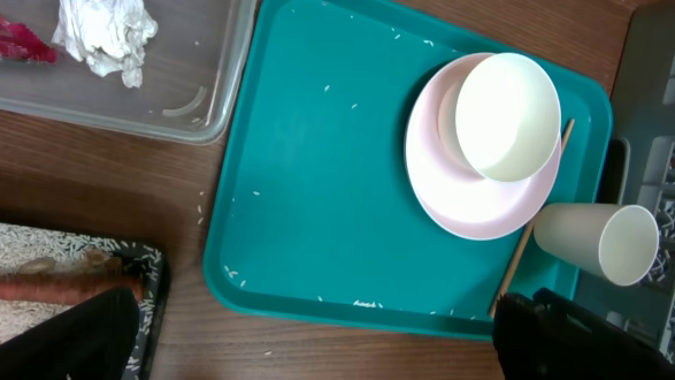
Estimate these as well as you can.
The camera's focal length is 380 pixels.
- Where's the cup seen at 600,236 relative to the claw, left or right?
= right
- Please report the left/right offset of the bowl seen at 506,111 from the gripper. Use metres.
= right by 0.197
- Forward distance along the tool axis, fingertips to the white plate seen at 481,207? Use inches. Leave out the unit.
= 10.5
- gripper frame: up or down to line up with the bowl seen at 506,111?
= down
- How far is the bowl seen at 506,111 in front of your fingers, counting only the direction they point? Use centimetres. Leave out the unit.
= 30.7
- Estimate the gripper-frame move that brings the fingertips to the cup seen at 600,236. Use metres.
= right by 0.258; down by 0.127; forward by 0.207
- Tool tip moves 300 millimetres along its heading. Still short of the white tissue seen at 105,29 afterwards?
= No.
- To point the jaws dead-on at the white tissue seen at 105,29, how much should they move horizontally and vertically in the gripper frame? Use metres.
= left by 0.146; up by 0.049
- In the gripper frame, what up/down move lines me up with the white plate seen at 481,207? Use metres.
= down by 0.133
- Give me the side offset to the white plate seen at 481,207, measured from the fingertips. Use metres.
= right by 0.173
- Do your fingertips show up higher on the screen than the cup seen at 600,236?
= No.
